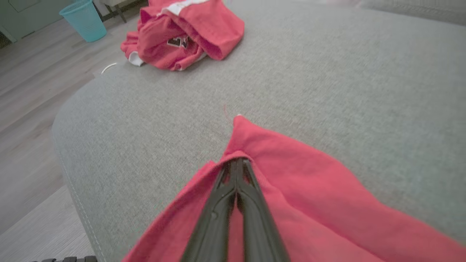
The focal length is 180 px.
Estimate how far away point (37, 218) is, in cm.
56.0
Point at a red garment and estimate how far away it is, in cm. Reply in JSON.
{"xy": [337, 226], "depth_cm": 8.8}
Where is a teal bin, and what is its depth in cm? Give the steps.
Location: (80, 14)
Edges: (73, 27), (98, 15)
Span in pixels = √((98 − 73)² + (27 − 15)²) = 28 px
Actual span ≈ 20.9 cm
Depth = focal length × actual span ÷ span in pixels = 180 × 20.9 ÷ 28 = 134.4 cm
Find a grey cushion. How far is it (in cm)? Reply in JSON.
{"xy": [342, 76], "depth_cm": 16.5}
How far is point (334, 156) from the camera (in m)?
0.125
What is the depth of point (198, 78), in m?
0.212
